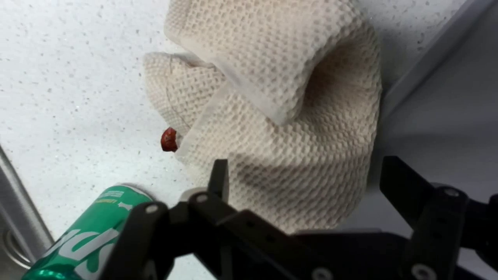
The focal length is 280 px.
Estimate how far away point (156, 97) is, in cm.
18.5
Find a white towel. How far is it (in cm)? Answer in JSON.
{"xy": [288, 149], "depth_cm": 15.8}
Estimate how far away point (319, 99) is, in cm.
17.9
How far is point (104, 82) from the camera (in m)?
0.223
